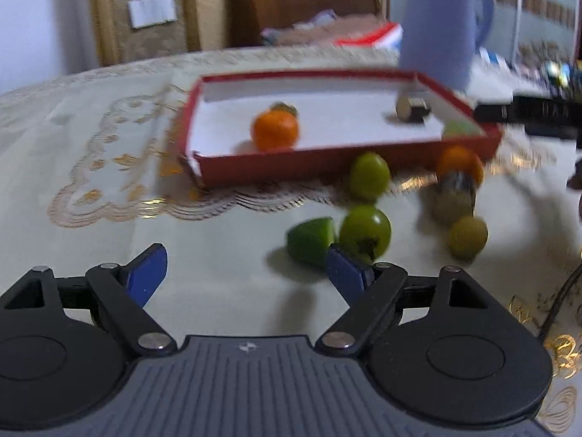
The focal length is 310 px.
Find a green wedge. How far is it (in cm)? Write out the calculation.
Location: (311, 240)
Edge pixels: (300, 263), (318, 217)
Apparent size = √((318 − 300)² + (263 − 217)²) = 49 px
True size ≈ 2.9 cm
Distance from the camera = focal length × true size ÷ apparent size = 310 × 2.9 ÷ 49 = 18.3 cm
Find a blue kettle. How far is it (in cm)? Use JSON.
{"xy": [443, 24], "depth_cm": 40.2}
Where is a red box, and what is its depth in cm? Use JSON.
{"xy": [271, 167], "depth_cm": 23.1}
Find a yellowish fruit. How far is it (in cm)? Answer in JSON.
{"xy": [468, 236], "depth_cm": 16.1}
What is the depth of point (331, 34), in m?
1.225
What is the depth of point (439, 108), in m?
0.351
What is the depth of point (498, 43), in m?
2.360
